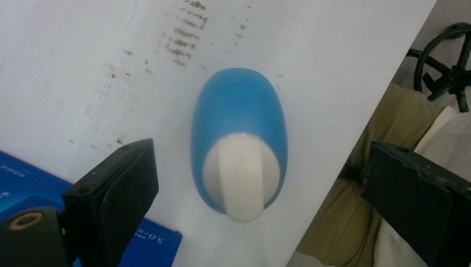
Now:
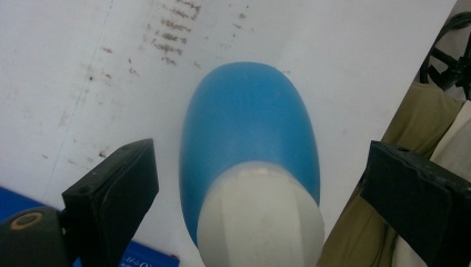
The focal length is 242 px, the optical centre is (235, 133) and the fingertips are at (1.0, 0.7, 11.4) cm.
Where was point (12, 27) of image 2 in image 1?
[50, 31]
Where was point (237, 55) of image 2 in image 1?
[237, 59]
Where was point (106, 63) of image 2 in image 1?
[126, 64]
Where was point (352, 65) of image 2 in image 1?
[336, 70]
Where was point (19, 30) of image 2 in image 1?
[55, 34]
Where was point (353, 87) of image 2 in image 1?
[336, 89]
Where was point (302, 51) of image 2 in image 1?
[293, 58]
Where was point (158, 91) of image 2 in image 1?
[169, 89]
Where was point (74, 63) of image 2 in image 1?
[100, 63]
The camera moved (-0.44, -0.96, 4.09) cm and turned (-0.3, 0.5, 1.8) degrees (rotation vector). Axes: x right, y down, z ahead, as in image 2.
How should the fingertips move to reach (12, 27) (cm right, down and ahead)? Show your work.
In image 1: (50, 31)
Lens distortion: small
Corrected for the turn = (50, 31) rotated by (0.3, -0.5, -1.8) degrees = (43, 35)
Shift in x = 43 - 12 = 31 px
Pixels from centre = 43 - 235 = -192 px
Depth = (focal length * move right - pixels from centre * move ahead) / shift = (242 * (-0.44) - (-192) * 4.09) / 31 = (-106.48 - (-785.28)) / 31 = 678.8 / 31 = 21.9 cm
Right of the camera ≈ -20.3 cm
Down from the camera ≈ -9.7 cm
Offset = (right, down, depth) - fingertips = (-20.3, -9.7, 21.9) - (1.0, 0.7, 11.4) = (-21.3, -10.4, 10.5) cm
If I closed now, would that point be between the fingertips? no
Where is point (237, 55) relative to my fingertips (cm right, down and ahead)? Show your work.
In image 1: (237, 59)
Lens distortion: small
Corrected for the turn = (237, 59) rotated by (0.3, -0.5, -1.8) degrees = (233, 58)
Shift in x = 233 - 237 = -4 px, too small to triangulate
Estimated depth ≈ 23.5 cm
Right of the camera ≈ 0.1 cm
Down from the camera ≈ -7.7 cm
Offset = (right, down, depth) - fingertips = (0.1, -7.7, 23.5) - (1.0, 0.7, 11.4) = (-0.9, -8.4, 12.1) cm
If I closed now, would that point be between the fingertips? no
